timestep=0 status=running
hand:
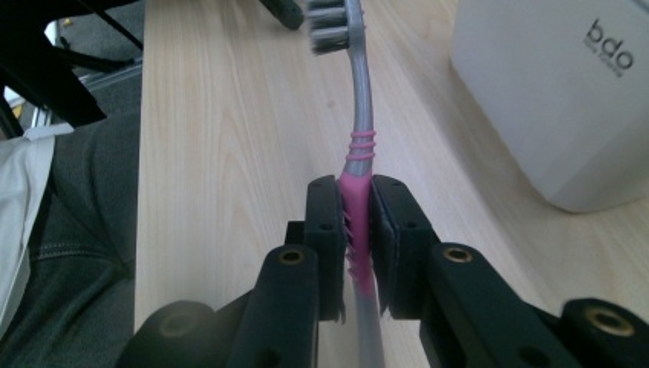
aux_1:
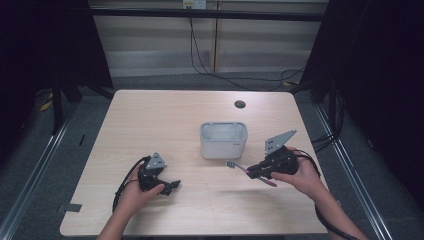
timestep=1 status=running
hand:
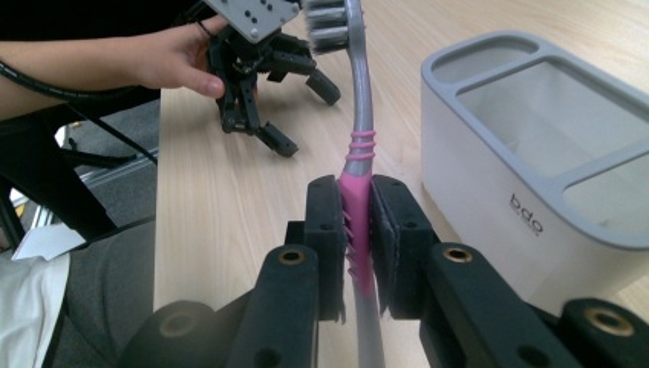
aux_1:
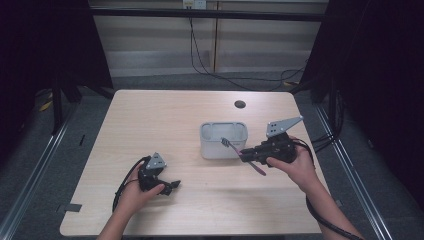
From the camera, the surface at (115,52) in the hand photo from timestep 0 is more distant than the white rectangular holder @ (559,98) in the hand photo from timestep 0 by 1.37 m.
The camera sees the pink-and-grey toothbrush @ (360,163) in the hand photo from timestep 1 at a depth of 0.10 m.
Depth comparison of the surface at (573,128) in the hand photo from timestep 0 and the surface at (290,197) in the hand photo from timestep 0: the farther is the surface at (290,197) in the hand photo from timestep 0.
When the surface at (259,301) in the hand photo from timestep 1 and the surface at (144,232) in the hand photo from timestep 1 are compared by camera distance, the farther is the surface at (144,232) in the hand photo from timestep 1.
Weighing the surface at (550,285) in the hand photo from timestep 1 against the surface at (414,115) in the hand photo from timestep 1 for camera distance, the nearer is the surface at (550,285) in the hand photo from timestep 1.
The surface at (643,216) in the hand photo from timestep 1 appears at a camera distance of 0.17 m.
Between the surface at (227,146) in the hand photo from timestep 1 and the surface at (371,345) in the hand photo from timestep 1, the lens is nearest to the surface at (371,345) in the hand photo from timestep 1.
